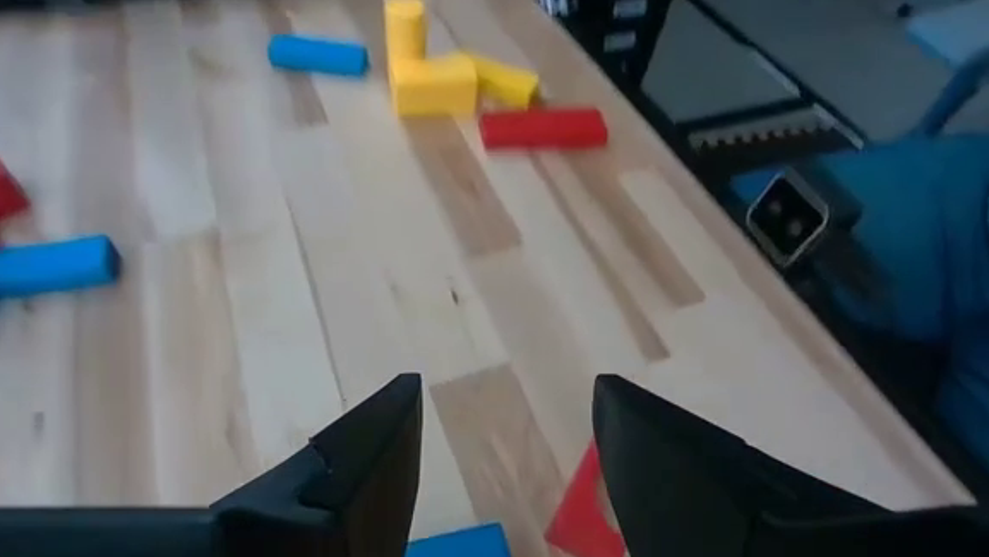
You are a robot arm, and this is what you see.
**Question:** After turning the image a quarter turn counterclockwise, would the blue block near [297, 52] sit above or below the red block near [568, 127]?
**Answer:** Below.

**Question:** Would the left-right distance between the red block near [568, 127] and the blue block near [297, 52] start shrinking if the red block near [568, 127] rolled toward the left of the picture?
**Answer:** Yes.

